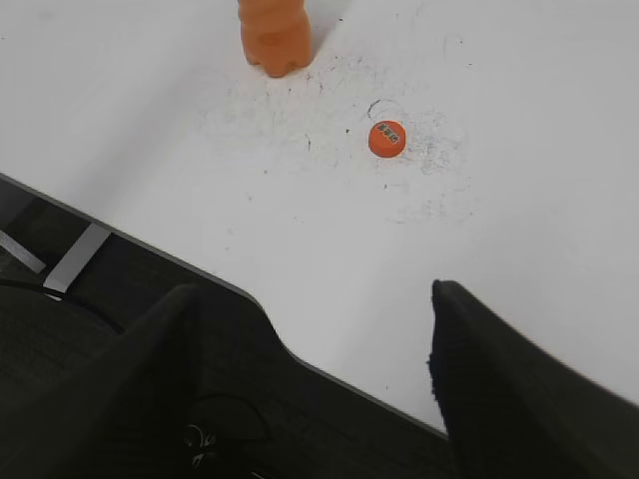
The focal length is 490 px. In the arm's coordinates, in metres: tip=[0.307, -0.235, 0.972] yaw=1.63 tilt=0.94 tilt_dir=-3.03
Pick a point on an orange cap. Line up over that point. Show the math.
Orange cap: pixel (386, 139)
Where the gripper would land: (336, 425)
Error right in the picture ≈ 0.048 m
Error up in the picture ≈ 0.208 m
Picture right, in the arm's axes = (cos(yaw), sin(yaw)) = (cos(1.63), sin(1.63)) = (-0.059, 0.998)
Picture up, in the arm's axes = (-sin(yaw), cos(yaw)) = (-0.998, -0.059)
Move = error right · picture right + error up · picture up = 0.048 · (-0.059, 0.998) + 0.208 · (-0.998, -0.059) = (-0.210, 0.036) m
New position = tip + move = (0.307, -0.235) + (-0.210, 0.036) = (0.097, -0.199) m
Distance to move = √((-0.210)² + 0.036²) = 0.213 m
Lined up before moving (within 0.02 m)? 0.213 ≥ 0.02, so no
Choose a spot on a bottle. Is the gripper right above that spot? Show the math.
Bottle: pixel (276, 25)
Where the gripper would land: (336, 425)
Error right in the picture ≈ -0.037 m
Error up in the picture ≈ 0.296 m
Picture right, in the arm's axes = (cos(yaw), sin(yaw)) = (cos(1.63), sin(1.63)) = (-0.059, 0.998)
Picture up, in the arm's axes = (-sin(yaw), cos(yaw)) = (-0.998, -0.059)
Move = error right · picture right + error up · picture up = -0.037 · (-0.059, 0.998) + 0.296 · (-0.998, -0.059) = (-0.293, -0.054) m
New position = tip + move = (0.307, -0.235) + (-0.293, -0.054) = (0.014, -0.289) m
Distance to move = √((-0.293)² + (-0.054)²) = 0.298 m
Lined up (within 0.02 m)? 0.298 ≥ 0.02, so no
